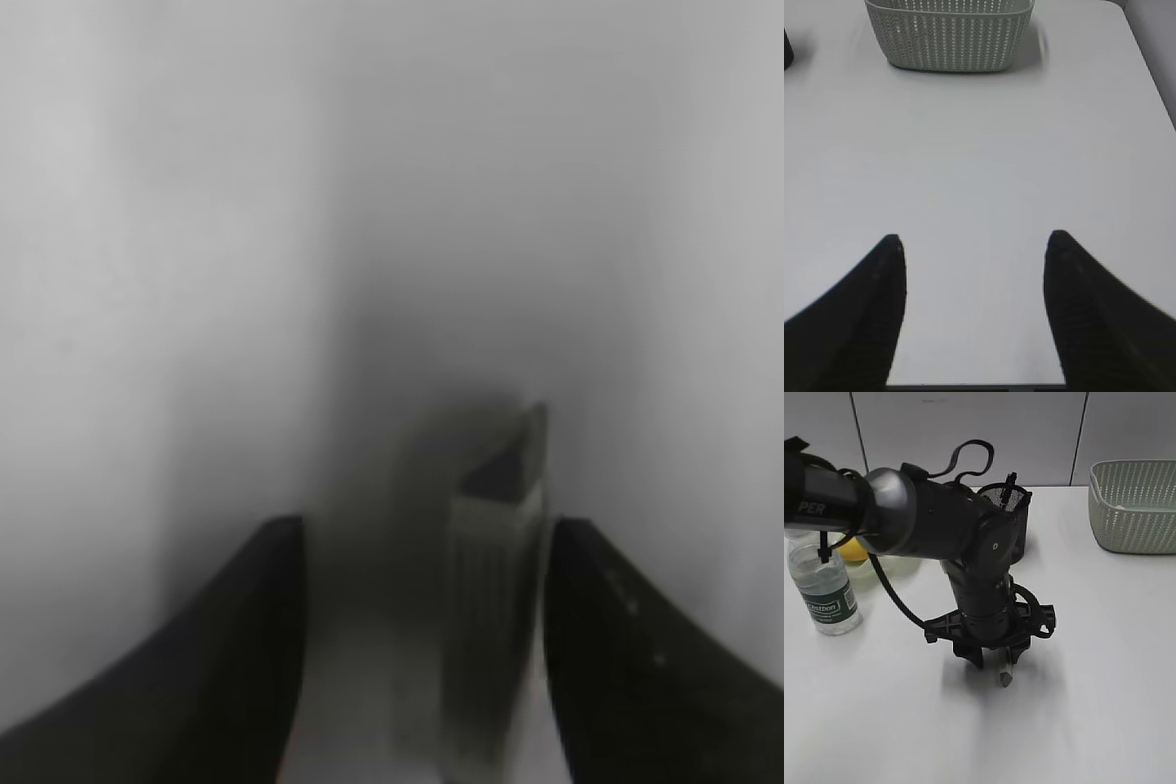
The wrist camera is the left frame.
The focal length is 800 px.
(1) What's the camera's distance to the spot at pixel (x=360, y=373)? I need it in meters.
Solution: 0.115 m.
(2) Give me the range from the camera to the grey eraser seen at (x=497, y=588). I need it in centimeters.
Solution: 10.6 cm.
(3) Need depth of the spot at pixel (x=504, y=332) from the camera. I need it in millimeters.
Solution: 115 mm.
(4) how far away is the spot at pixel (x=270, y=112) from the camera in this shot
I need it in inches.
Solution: 4.1 in.
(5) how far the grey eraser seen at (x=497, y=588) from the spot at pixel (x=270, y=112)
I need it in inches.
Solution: 2.7 in.
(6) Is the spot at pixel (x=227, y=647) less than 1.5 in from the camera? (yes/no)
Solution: No.
